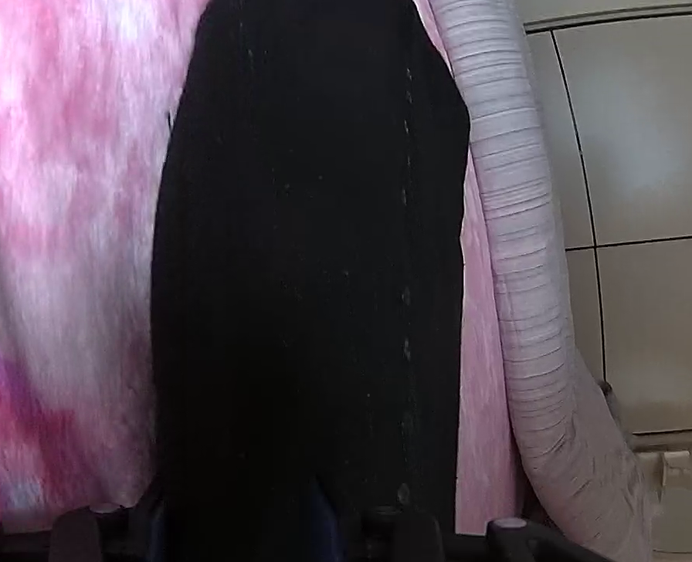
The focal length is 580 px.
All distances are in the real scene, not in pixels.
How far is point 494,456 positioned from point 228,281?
69.6cm

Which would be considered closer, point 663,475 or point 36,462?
point 36,462

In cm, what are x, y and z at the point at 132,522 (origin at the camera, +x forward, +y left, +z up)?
(9.6, 3.9, -4.5)

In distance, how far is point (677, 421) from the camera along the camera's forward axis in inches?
91.87

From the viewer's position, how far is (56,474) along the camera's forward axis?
11.4 cm

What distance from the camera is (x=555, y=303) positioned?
0.874m

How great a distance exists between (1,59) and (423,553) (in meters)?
0.135

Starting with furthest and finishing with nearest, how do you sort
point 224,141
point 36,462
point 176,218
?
point 224,141, point 176,218, point 36,462

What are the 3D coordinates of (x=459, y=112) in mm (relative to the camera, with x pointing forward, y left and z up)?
(700, -145, 212)

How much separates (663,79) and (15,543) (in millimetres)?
2507

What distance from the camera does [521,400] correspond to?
89.4 cm

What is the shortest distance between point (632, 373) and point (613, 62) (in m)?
1.306

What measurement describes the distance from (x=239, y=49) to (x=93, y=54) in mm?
81

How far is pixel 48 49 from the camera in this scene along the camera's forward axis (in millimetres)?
124

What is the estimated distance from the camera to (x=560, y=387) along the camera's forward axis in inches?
35.36

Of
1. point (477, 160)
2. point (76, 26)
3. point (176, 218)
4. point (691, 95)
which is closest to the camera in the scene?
point (76, 26)

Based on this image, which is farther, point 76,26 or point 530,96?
point 530,96

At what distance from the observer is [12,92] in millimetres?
114

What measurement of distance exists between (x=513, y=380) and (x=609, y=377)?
1761 millimetres

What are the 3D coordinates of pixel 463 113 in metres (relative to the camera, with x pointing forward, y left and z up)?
(0.732, -0.157, 0.221)

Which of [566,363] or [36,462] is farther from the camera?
[566,363]

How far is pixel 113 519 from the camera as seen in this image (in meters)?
0.093

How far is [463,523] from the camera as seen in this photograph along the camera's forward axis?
59.0 centimetres
